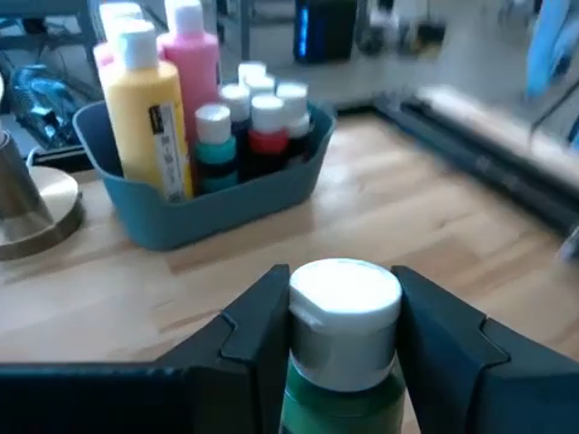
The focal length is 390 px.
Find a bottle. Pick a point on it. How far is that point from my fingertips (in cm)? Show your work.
Where the fingertips would meet: at (337, 288), depth: about 11.0 cm
Bottle: at (139, 78), depth: about 24.6 cm
Ahead = object depth - fingertip depth = 24.6 - 11.0 = 13.6 cm
Right of the fingertips: about -11.3 cm
Down from the fingertips: about -10.8 cm
Total distance = sqrt(ahead^2 + right^2 + down^2) = sqrt(13.6^2 + (-11.3)^2 + (-10.8)^2) = 20.7 cm
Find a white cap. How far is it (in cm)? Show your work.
Location: (211, 115)
Opposite edges: (213, 104), (213, 144)
Span in the image = 144 - 104 = 40 px
Real span: about 3.1 cm
Depth = focal length * real span / span in the image = 390 * 3.1 / 40 = 30.2 cm
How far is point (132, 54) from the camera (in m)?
0.24
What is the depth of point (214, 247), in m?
0.33
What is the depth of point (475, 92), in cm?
307.2
